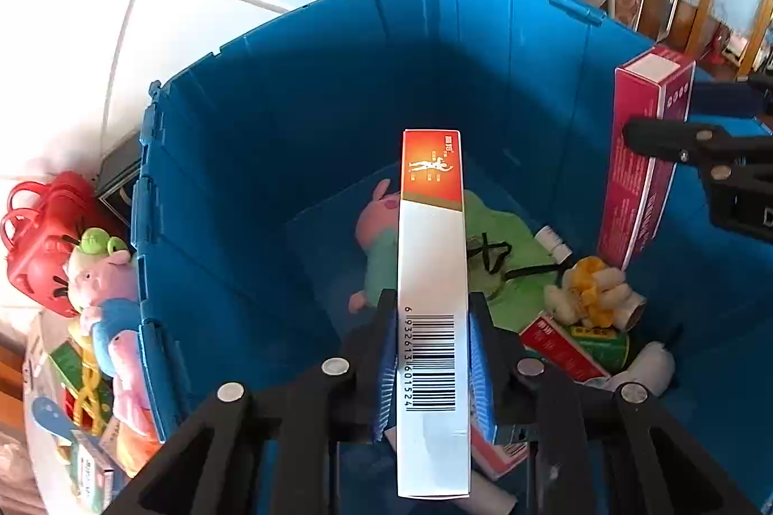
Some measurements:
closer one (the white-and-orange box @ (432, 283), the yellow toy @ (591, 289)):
The white-and-orange box
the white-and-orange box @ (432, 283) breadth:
2.2 centimetres
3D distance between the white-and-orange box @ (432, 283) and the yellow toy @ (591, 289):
25.6 centimetres
